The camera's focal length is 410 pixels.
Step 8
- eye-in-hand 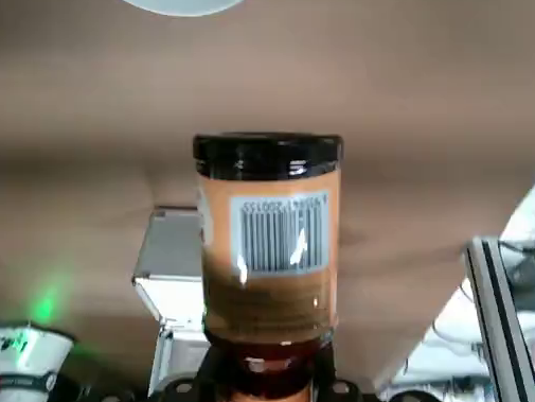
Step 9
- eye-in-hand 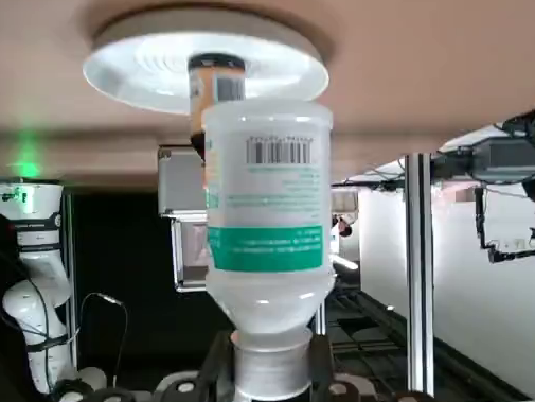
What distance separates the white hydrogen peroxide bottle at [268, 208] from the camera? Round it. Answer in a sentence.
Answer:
Its depth is about 12 centimetres.
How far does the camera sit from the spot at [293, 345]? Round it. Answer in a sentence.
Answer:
The depth is 13 centimetres.
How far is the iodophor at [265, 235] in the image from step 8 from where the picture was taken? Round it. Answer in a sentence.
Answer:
The camera is 11 centimetres from the iodophor at [265, 235] in the image from step 8.
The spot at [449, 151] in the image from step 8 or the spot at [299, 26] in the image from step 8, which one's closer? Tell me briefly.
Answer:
the spot at [299, 26] in the image from step 8
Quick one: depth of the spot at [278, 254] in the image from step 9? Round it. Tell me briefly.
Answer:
Maybe 12 centimetres.
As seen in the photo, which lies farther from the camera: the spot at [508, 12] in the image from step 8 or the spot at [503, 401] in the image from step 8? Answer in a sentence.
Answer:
The spot at [503, 401] in the image from step 8 is deeper.
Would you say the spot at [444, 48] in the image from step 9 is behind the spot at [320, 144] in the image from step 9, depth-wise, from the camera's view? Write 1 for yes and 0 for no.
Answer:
1
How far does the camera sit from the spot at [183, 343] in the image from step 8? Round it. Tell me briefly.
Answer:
67 centimetres from the camera.
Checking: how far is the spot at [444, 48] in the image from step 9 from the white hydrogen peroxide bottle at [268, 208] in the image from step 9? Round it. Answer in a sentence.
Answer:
I get 26 centimetres.
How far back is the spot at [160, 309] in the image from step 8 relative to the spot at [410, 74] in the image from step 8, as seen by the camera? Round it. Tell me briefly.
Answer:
Looks like 23 centimetres.
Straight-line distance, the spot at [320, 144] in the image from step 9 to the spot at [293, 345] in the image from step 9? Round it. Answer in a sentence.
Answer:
My estimate is 7 centimetres.
